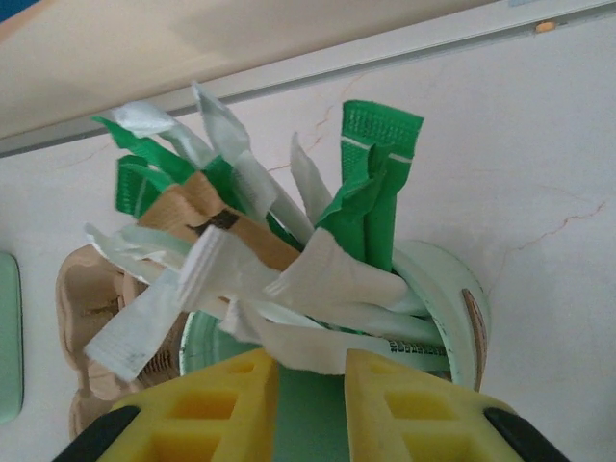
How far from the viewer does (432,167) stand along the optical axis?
26.1cm

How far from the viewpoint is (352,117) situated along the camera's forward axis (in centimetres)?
6.3

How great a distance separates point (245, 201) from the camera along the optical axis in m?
0.075

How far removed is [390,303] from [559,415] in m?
0.194

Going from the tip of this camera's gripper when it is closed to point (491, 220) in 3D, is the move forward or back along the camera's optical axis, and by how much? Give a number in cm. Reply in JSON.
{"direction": "forward", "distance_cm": 14.8}

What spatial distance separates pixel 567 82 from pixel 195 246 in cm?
25.6

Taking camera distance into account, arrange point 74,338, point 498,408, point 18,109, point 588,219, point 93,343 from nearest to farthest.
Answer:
point 498,408 < point 93,343 < point 588,219 < point 74,338 < point 18,109

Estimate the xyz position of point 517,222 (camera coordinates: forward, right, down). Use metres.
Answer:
(0.234, 0.132, -0.005)

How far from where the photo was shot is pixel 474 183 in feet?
0.812

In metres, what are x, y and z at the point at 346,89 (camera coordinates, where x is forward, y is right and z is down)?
(0.296, 0.032, -0.111)

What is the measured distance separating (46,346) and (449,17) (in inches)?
21.93

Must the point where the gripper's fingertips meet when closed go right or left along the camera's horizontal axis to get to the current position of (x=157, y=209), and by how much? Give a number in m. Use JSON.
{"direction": "left", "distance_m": 0.029}

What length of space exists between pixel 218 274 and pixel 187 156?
2.5 cm

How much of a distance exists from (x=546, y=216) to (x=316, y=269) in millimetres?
208

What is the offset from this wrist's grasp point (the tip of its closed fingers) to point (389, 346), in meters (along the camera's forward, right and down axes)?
(0.010, 0.022, -0.002)

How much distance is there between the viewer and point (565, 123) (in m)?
0.226

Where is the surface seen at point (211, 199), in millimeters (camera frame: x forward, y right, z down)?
(67, -17, -6)

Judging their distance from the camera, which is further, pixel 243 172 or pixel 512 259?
pixel 512 259

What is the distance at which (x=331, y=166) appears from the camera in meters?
0.298

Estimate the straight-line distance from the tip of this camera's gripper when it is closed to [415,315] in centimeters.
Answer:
3.5

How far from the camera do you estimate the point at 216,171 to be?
0.072 metres

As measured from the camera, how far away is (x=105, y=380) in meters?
0.290

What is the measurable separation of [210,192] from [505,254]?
0.223 meters

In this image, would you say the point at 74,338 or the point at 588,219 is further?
the point at 74,338

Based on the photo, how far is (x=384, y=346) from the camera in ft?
0.338

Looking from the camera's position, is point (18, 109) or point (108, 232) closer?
point (108, 232)

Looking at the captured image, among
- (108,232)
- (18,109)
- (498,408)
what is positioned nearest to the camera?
(498,408)
